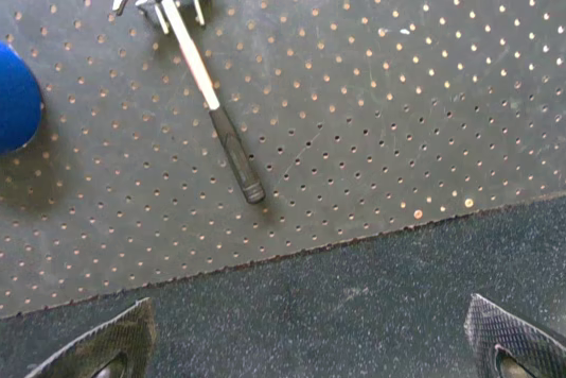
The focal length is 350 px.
the blue tape roll at column 5, row 84 forward offset from the jaw tips along the gripper's axis ... 6.7 inches.
L/R of the pegboard at column 431, row 110 w.r.t. gripper ... Right.
end effector to the pegboard at column 431, row 110 axial ... 9.1 inches.
the blue tape roll at column 5, row 84 side-to-side offset from the jaws ... Left 8.5 inches.
